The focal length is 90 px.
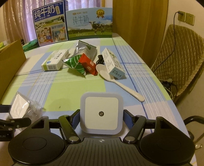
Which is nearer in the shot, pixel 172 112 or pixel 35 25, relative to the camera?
pixel 172 112

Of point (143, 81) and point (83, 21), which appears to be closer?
point (143, 81)

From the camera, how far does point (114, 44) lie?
17.80 inches

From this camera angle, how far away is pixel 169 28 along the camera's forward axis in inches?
19.61

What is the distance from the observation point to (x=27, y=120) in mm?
129

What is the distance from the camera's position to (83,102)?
12.4 cm

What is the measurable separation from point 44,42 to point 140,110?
25.84 inches

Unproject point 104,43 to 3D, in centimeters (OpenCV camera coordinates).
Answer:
(1.3, -23.0, 45.5)

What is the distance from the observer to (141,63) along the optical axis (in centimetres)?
32.0

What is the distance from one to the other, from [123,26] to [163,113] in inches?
26.60

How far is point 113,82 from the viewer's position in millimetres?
247

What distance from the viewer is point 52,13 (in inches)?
14.58

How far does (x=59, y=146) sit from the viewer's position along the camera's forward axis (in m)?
0.047

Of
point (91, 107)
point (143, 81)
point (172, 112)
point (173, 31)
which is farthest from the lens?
point (173, 31)

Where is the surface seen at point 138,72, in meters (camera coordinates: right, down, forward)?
(0.115, -0.048, 0.279)

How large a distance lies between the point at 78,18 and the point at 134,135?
59.1 centimetres

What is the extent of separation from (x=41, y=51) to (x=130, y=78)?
49.9 centimetres
